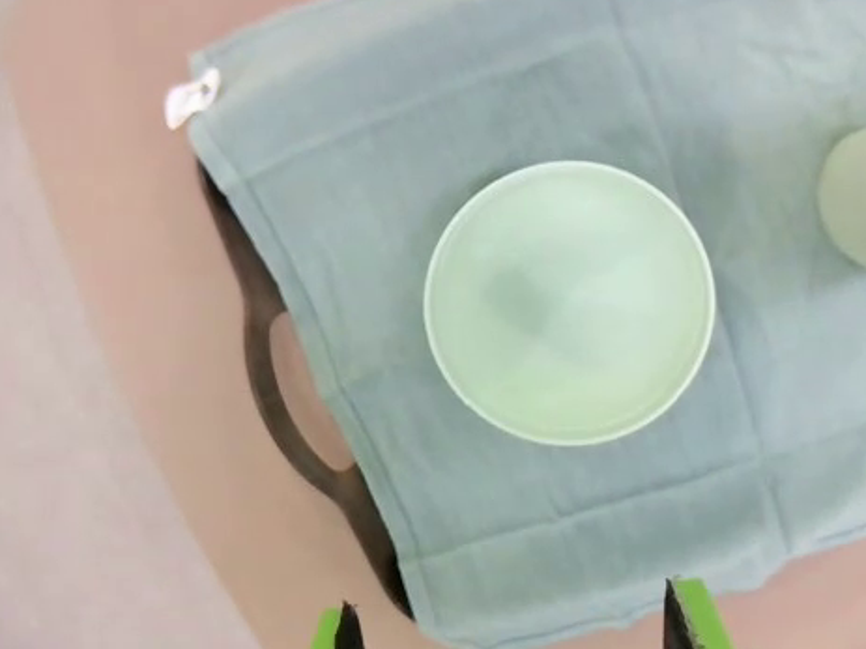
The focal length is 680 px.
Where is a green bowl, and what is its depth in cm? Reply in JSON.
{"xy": [571, 303], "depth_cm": 30.5}
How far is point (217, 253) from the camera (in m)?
0.331
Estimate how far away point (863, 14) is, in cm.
25.1
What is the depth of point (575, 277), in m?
0.300
